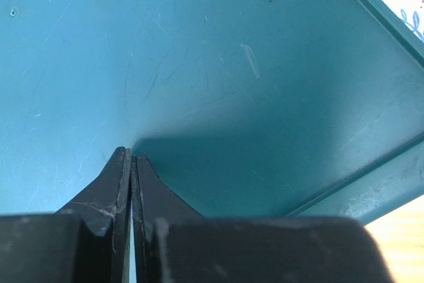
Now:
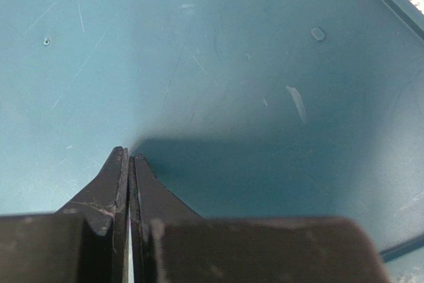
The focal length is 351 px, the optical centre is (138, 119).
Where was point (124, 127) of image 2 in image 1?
[92, 92]
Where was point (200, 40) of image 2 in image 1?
[161, 5]
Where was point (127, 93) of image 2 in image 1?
[94, 59]
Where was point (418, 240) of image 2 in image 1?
[355, 176]
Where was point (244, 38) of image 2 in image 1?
[201, 1]
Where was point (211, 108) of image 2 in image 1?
[172, 68]
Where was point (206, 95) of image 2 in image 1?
[168, 57]
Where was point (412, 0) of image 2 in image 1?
out of view
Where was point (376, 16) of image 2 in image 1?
out of view
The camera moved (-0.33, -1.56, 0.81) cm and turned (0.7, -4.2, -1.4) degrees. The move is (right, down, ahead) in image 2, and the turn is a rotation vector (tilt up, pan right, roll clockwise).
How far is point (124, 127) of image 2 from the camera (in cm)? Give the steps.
Same point in image 1: (92, 92)
Lens distortion: small
With the camera's turn undone = (92, 92) rotated by (-0.7, 4.2, 1.4) degrees = (119, 96)
Parallax in y = 96 - 127 = -31 px
Pixels from centre = 96 - 119 = -23 px
Depth = (focal length * move down - pixels from centre * move ahead) / parallax = (351 * (-1.56) - (-23) * 0.81) / (-31) = (-547.56 - (-18.63)) / (-31) = -528.93 / (-31) = 17.1 cm
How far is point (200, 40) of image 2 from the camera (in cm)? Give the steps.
Same point in image 1: (161, 5)
Lens distortion: small
With the camera's turn undone = (161, 5) rotated by (-0.7, 4.2, 1.4) degrees = (190, 10)
Parallax in y = 10 - 40 = -30 px
Pixels from centre = 10 - 119 = -109 px
Depth = (focal length * move down - pixels from centre * move ahead) / parallax = (351 * (-1.56) - (-109) * 0.81) / (-30) = (-547.56 - (-88.29)) / (-30) = -459.27 / (-30) = 15.3 cm
